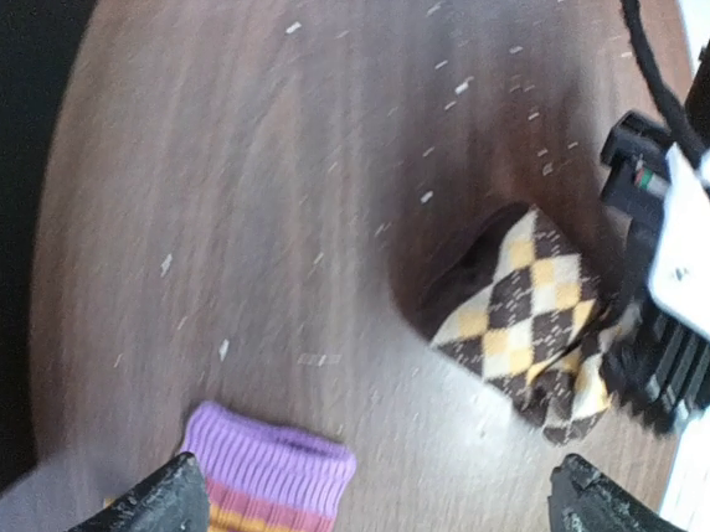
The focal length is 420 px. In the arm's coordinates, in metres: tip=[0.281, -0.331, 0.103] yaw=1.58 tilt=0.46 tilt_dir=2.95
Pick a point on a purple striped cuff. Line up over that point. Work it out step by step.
Purple striped cuff: pixel (291, 466)
Spot straight below the gripper: (357, 388)
Gap right in the picture ≈ -0.031 m
Gap up in the picture ≈ -0.035 m
Picture right, in the arm's axes = (cos(yaw), sin(yaw)) = (cos(1.58), sin(1.58)) = (-0.009, 1.000)
Picture up, in the arm's axes = (-sin(yaw), cos(yaw)) = (-1.000, -0.009)
Move = gap right × picture right + gap up × picture up = -0.031 × (-0.009, 1.000) + (-0.035) × (-1.000, -0.009) = (0.035, -0.031) m
Target = tip + move = (0.281, -0.331) + (0.035, -0.031) = (0.316, -0.362) m
Length of the move = √(0.035² + (-0.031)²) = 0.047 m
Lined up already (within 0.02 m)? 0.047 ≥ 0.02, so no
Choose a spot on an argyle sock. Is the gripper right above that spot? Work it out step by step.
Argyle sock: pixel (510, 310)
Spot straight below the gripper: (357, 388)
Gap right in the picture ≈ 0.073 m
Gap up in the picture ≈ 0.036 m
Picture right, in the arm's axes = (cos(yaw), sin(yaw)) = (cos(1.58), sin(1.58)) = (-0.009, 1.000)
Picture up, in the arm's axes = (-sin(yaw), cos(yaw)) = (-1.000, -0.009)
Move = gap right × picture right + gap up × picture up = 0.073 × (-0.009, 1.000) + 0.036 × (-1.000, -0.009) = (-0.037, 0.073) m
Target = tip + move = (0.281, -0.331) + (-0.037, 0.073) = (0.244, -0.258) m
Length of the move = √((-0.037)² + 0.073²) = 0.082 m
Lined up (within 0.02 m)? 0.082 ≥ 0.02, so no
